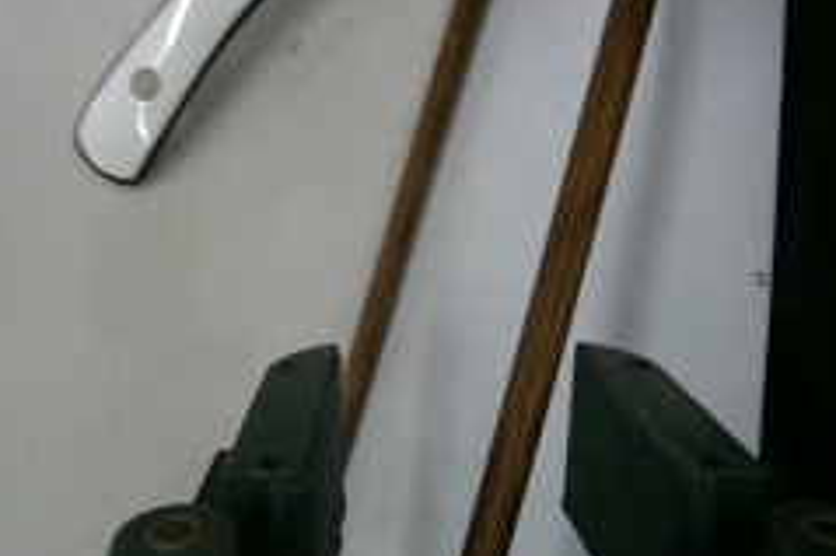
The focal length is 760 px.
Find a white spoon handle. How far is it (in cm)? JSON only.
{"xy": [180, 47], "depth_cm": 14.9}
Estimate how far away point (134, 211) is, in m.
0.159
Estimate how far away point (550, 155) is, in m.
0.155
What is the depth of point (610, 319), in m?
0.150
